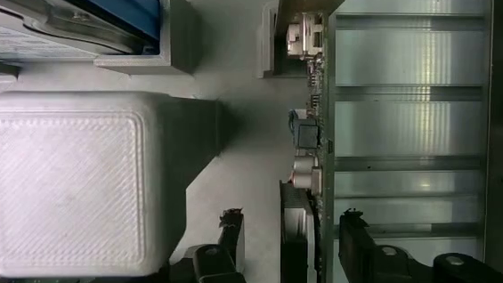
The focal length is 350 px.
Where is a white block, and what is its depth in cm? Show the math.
Position in the image: (69, 182)
Endpoints: (104, 92), (104, 276)
Size in the image = 276 - 92 = 184 px
Real size ≈ 2.7 cm
Distance from the camera = focal length · real size / size in the image = 350 · 2.7 / 184 = 5.1 cm
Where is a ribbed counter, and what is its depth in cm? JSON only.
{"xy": [407, 53], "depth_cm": 19.4}
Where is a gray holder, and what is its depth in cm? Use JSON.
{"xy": [268, 60], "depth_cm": 15.1}
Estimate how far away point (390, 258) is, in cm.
10.4
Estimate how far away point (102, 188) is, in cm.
5.0
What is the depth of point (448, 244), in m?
0.200
